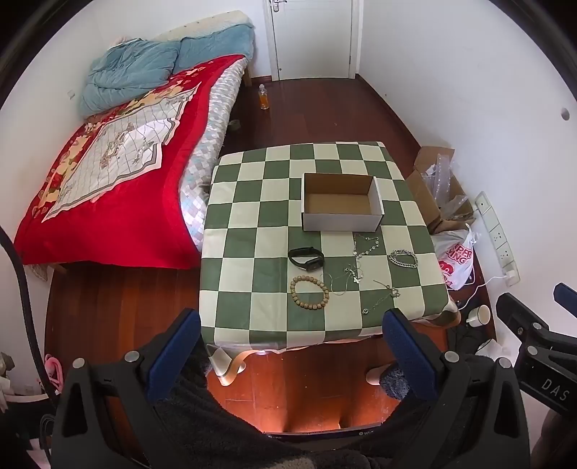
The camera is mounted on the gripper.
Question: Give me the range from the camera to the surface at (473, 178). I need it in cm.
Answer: around 74.9 cm

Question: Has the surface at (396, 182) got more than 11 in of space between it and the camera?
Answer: yes

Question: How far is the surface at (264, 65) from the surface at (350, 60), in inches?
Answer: around 36.6 in

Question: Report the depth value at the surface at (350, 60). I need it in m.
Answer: around 1.690 m

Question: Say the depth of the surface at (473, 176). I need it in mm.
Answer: around 751 mm

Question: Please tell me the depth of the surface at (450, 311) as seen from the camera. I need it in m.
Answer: around 0.420 m

